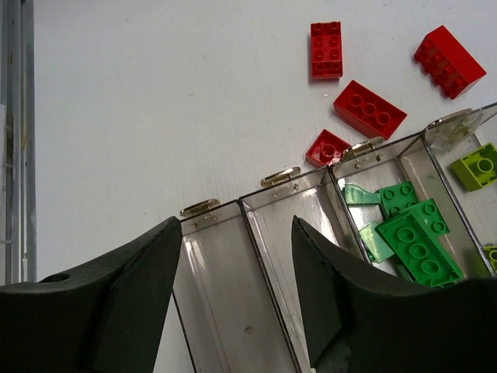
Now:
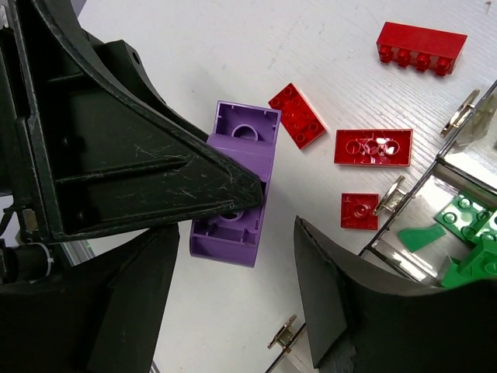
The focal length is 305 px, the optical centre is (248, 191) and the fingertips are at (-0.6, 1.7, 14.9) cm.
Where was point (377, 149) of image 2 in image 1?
[372, 113]
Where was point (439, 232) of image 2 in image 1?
[375, 200]
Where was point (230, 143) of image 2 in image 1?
out of view
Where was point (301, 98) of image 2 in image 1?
[340, 39]
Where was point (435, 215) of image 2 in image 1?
[378, 190]
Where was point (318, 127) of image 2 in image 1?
[338, 69]
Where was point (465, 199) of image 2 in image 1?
[408, 187]
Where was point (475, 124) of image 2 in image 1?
[454, 132]
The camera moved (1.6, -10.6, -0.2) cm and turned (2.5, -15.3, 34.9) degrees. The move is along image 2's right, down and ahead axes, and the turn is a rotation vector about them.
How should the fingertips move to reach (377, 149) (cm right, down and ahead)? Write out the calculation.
Same point in image 1: (372, 113)
Lens distortion: small
Without the rotation = (372, 113) rotated by (-2.5, 15.3, -34.9) degrees = (396, 28)
Disparity in y = 28 - 149 = -121 px
Pixels from centre = 28 - 191 = -163 px
Depth = (focal length * move down - pixels from centre * move ahead) / disparity = (305 * (-10.6) - (-163) * (-0.2)) / (-121) = (-3233 - 32.6) / (-121) = -3265.6 / (-121) = 27.0 cm
Right of the camera = (x - centre x) * depth / focal length = (377 - 248) * 27.0 / 305 = 11.4 cm
Down from the camera = (y - centre y) * depth / focal length = (149 - 191) * 27.0 / 305 = -3.7 cm
From the fingertips = (right, down, depth) - fingertips = (11.4, -3.7, 27.0) - (-0.6, 1.7, 14.9) = (12.0, -5.4, 12.1) cm
Between the fingers? no
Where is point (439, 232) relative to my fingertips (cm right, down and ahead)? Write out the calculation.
Same point in image 1: (375, 200)
Lens distortion: small
Without the rotation = (375, 200) rotated by (-2.5, 15.3, -34.9) degrees = (462, 102)
Disparity in y = 102 - 232 = -130 px
Pixels from centre = 102 - 191 = -89 px
Depth = (focal length * move down - pixels from centre * move ahead) / disparity = (305 * (-10.6) - (-89) * (-0.2)) / (-130) = (-3233 - 17.8) / (-130) = -3250.8 / (-130) = 25.0 cm
Right of the camera ~ 15.9 cm
Down from the camera ~ 3.5 cm
From the fingertips = (right, down, depth) - fingertips = (15.9, 3.5, 25.0) - (-0.6, 1.7, 14.9) = (16.5, 1.8, 10.1) cm
Between the fingers? no
